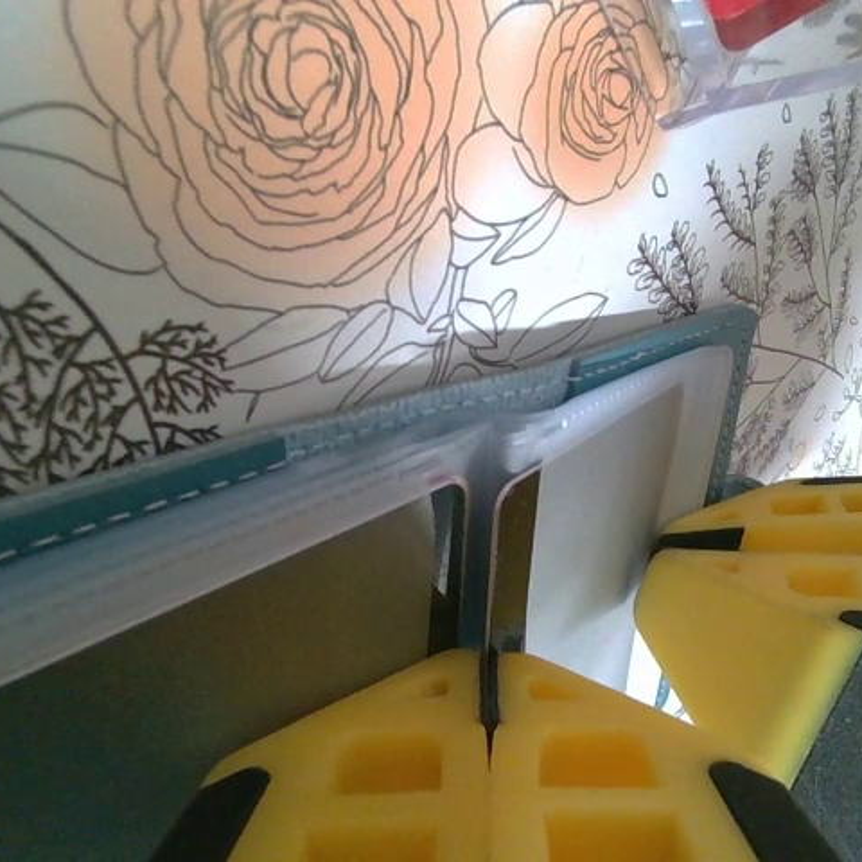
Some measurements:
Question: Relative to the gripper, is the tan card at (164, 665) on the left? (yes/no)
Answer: Yes

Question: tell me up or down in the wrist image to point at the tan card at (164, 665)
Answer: Up

